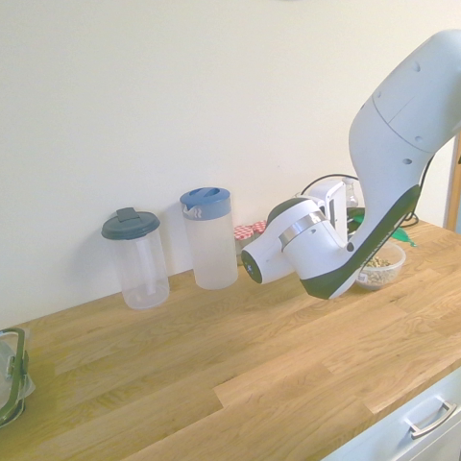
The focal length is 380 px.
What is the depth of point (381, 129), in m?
0.453
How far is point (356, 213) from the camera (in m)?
0.845
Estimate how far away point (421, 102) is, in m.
0.417
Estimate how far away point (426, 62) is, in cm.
40.7
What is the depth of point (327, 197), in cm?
74.5
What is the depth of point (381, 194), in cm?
49.5
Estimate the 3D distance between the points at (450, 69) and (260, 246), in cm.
38.9
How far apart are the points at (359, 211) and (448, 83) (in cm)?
46.6
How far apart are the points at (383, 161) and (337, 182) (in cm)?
31.0
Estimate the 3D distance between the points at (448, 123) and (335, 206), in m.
0.366
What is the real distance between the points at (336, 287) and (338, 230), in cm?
22.9
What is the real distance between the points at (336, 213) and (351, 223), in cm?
7.2
